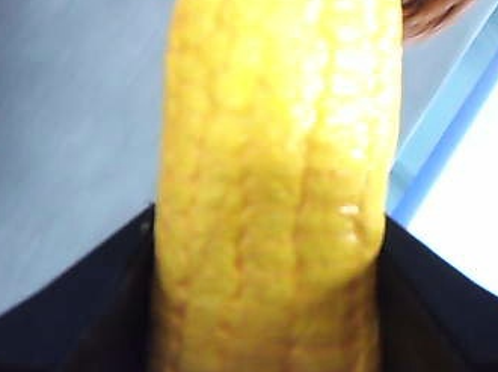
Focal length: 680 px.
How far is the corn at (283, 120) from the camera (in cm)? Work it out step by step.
Actual size: about 3.7 cm
Opposite edges: (165, 114), (395, 126)
Size in the image = sqrt((395 - 165)^2 + (126 - 114)^2) = 230 px
Distance = focal length * actual size / size in the image = 680 * 3.7 / 230 = 10.9 cm
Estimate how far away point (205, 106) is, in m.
0.104
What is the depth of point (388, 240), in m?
0.113
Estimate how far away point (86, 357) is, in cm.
8.9
